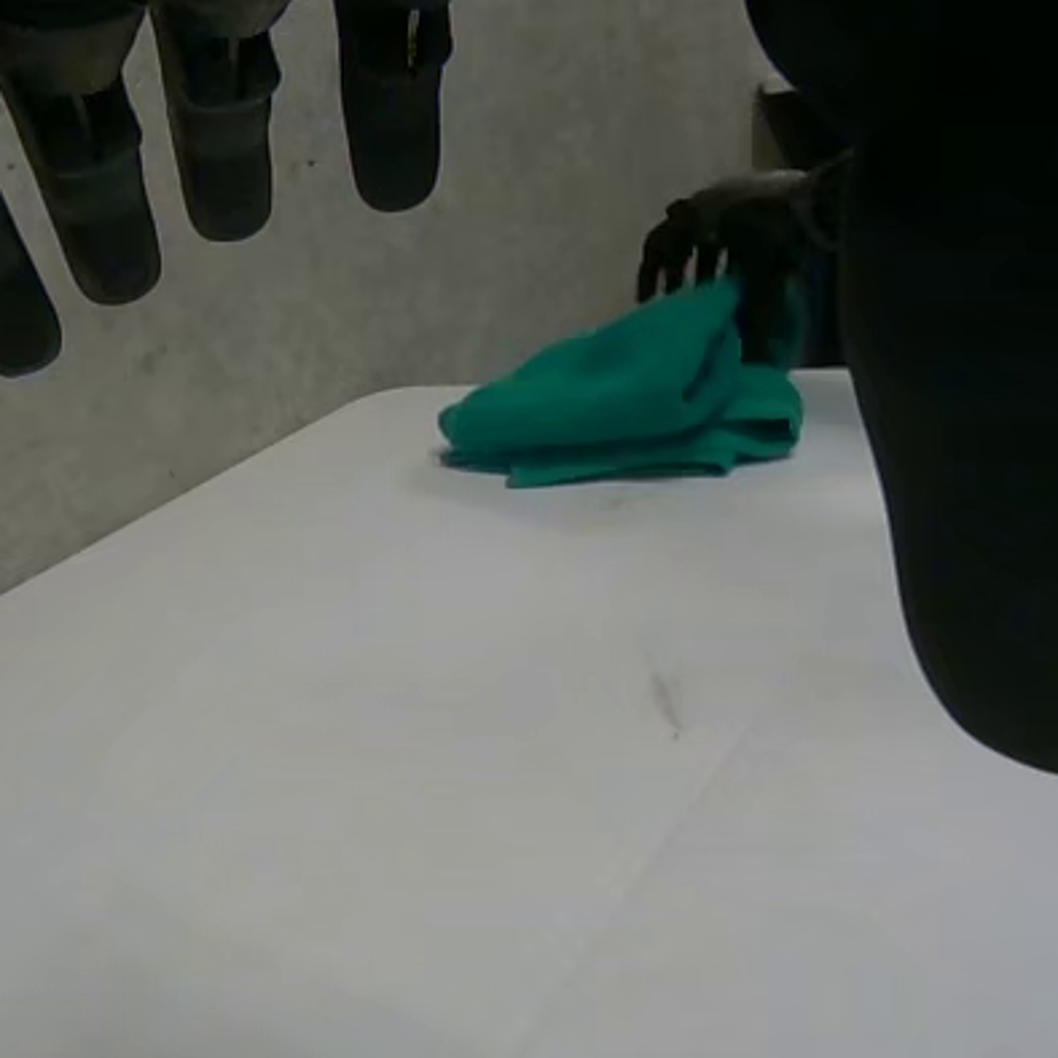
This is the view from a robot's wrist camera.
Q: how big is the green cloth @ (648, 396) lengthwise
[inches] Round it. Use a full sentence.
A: From one end to the other, the green cloth @ (648, 396) is roughly 9 inches.
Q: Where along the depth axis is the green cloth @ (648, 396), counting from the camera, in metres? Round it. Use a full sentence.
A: From where the picture was taken, the green cloth @ (648, 396) is about 0.59 metres away.
